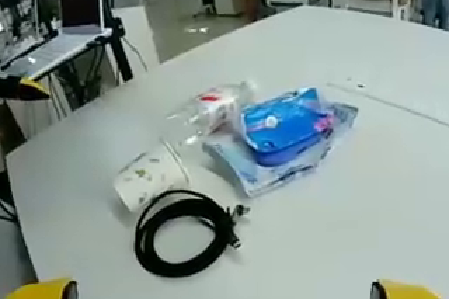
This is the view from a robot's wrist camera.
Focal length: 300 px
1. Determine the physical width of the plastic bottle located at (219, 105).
2.3in
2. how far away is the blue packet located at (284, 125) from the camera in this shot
16.3in
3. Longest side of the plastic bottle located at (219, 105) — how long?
6.7in
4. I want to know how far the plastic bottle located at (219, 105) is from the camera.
17.6in
